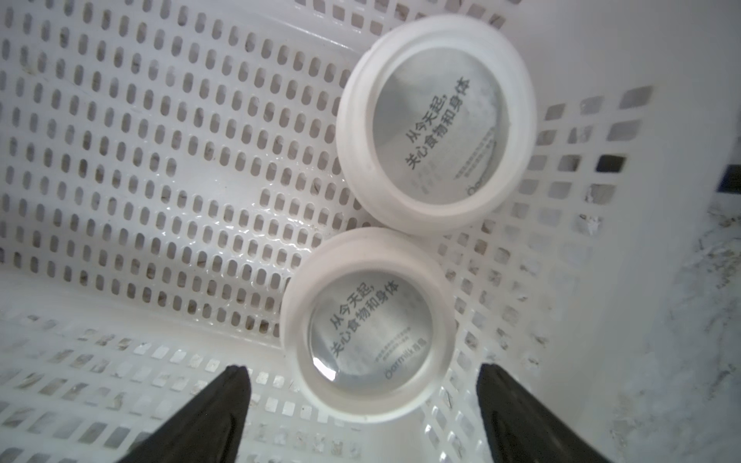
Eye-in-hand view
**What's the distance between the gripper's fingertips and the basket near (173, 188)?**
Approx. 15.3 cm

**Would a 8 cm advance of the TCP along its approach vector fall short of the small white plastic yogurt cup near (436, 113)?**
No

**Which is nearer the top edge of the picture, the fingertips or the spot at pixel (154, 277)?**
The spot at pixel (154, 277)

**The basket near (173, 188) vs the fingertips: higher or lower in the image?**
Higher

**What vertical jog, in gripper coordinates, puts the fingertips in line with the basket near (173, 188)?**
Up by 3.8 cm

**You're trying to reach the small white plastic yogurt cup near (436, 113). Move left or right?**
Right

